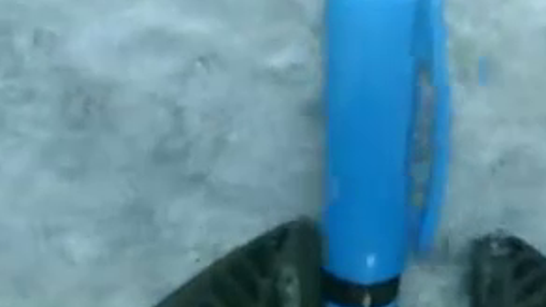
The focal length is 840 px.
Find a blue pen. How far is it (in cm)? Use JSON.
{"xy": [386, 30], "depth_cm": 10.4}
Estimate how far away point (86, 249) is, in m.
0.12
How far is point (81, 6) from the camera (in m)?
0.11
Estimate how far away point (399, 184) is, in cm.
11.3
